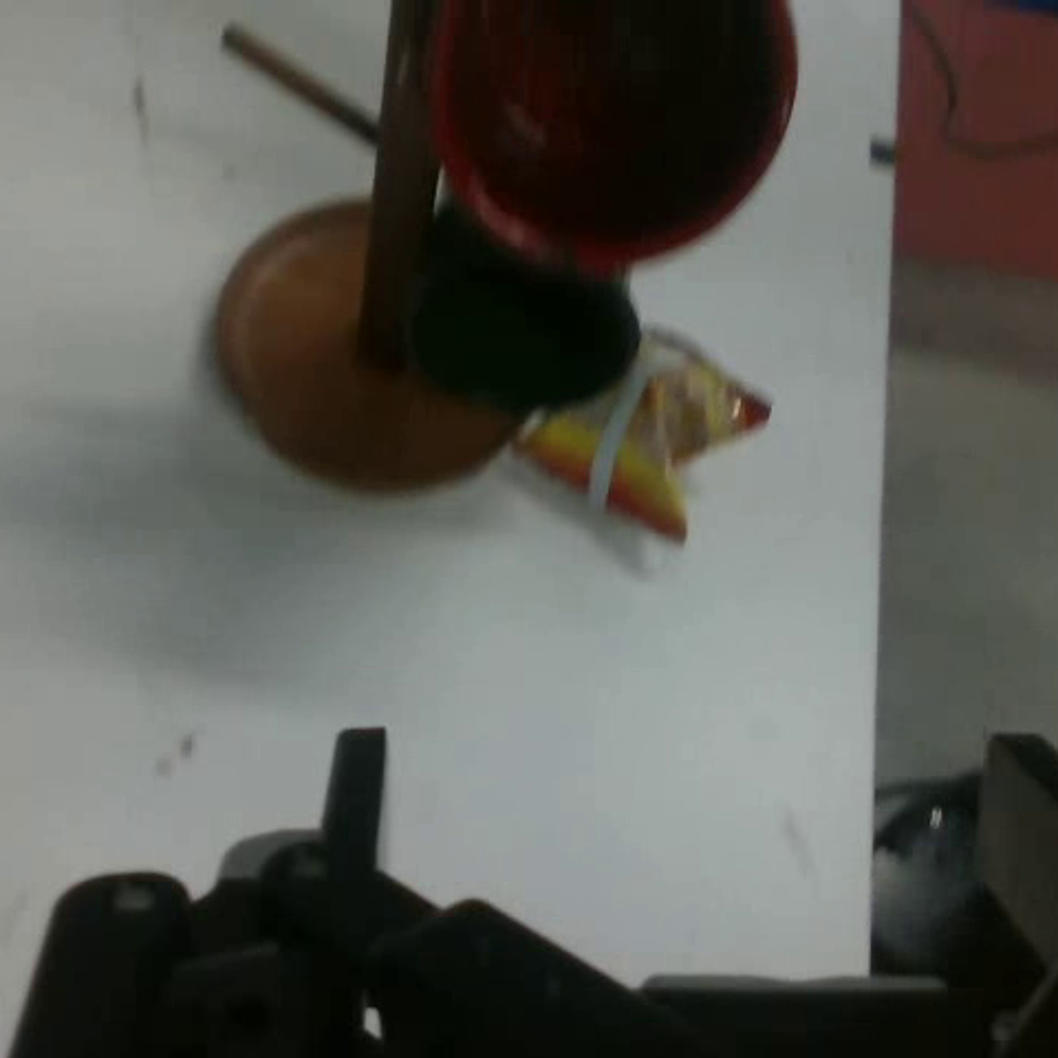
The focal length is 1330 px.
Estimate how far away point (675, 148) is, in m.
0.420
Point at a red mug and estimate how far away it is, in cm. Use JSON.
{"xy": [609, 126], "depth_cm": 44.2}
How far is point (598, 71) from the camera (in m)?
0.436
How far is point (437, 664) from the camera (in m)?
0.542
